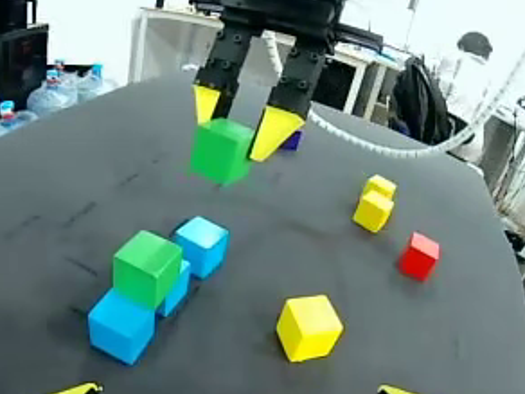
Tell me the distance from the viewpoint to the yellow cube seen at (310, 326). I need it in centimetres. 23.1 centimetres.
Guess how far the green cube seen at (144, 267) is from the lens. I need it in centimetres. 20.6 centimetres.
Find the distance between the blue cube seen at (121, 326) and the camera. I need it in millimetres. 206 millimetres.
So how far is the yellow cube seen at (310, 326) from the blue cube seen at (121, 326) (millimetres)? 114 millimetres.
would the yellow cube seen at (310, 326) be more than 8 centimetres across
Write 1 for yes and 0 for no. 0
